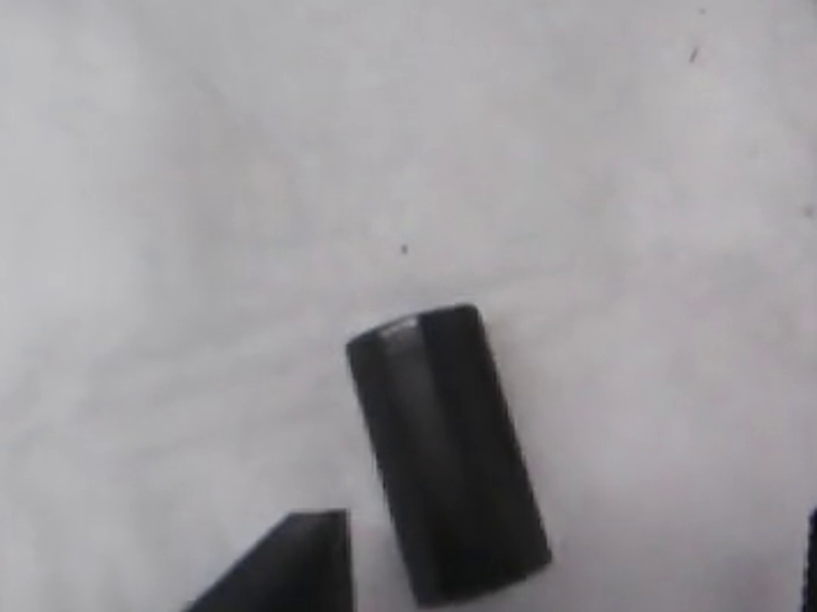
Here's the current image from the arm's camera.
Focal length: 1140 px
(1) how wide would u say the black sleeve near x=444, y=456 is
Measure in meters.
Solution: 0.018 m
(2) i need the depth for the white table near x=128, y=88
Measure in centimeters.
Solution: 14.2 cm
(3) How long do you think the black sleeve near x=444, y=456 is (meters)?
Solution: 0.033 m
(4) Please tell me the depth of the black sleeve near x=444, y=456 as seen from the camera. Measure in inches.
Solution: 5.2 in
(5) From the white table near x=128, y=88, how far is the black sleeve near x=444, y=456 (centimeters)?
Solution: 6.1 cm
